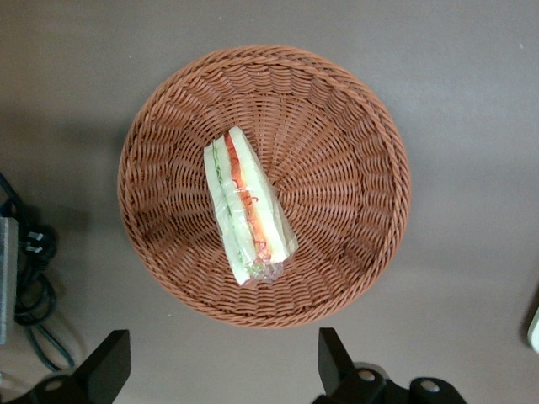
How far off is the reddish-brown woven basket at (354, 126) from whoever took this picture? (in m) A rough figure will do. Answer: 0.33 m or so.
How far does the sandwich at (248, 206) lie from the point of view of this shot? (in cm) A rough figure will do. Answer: 28 cm.
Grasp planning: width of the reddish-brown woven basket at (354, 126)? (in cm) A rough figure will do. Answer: It's about 29 cm across.
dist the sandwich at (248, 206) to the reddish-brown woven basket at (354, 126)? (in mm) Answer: That's roughly 138 mm.
